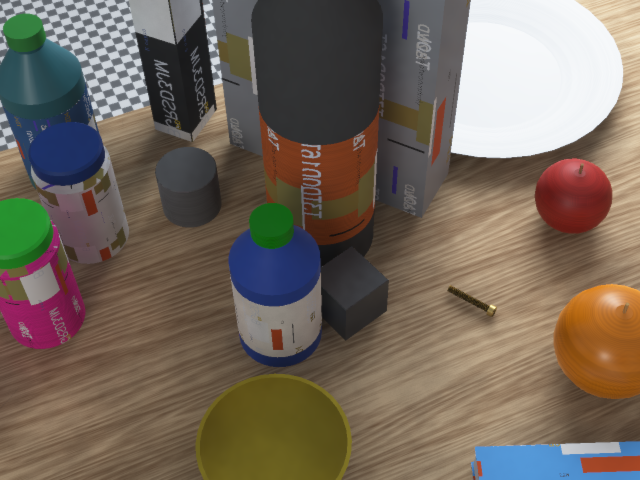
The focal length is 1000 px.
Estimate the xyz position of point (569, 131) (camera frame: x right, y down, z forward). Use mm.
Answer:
(223, -97, 890)

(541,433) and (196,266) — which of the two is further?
(196,266)

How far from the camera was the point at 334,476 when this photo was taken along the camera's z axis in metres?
0.693

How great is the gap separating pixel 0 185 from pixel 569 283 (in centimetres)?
50.0

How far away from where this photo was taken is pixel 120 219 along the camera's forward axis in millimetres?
813

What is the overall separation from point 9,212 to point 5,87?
0.131m

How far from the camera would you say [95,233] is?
0.796m

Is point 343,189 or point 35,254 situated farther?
point 343,189

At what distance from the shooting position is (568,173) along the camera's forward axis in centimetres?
80.8

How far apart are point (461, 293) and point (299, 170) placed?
17.6 cm

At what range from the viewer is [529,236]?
84.1 centimetres

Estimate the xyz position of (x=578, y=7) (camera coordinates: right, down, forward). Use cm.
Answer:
(25.7, -23.1, 98.9)

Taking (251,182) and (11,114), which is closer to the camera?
(11,114)

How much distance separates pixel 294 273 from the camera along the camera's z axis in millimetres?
689

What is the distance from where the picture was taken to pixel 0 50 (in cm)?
201.2

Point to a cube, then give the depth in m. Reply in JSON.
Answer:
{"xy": [352, 293], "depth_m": 0.755}

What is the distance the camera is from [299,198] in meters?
0.748

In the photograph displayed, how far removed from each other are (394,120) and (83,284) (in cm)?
28.7

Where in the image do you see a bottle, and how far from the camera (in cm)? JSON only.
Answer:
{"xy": [276, 288], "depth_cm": 68.8}
